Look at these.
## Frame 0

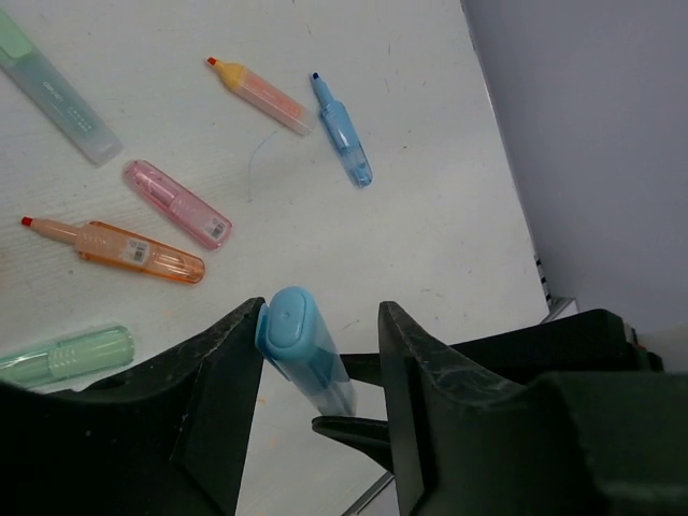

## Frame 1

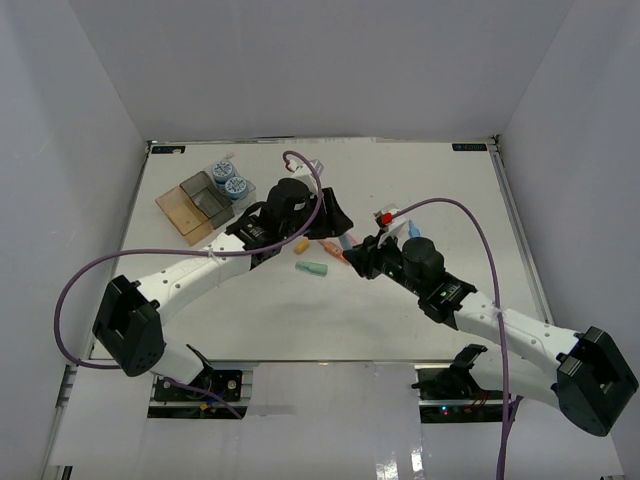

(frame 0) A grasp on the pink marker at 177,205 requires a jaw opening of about 0.024 metres.
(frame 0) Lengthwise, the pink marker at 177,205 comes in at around 0.087 metres.
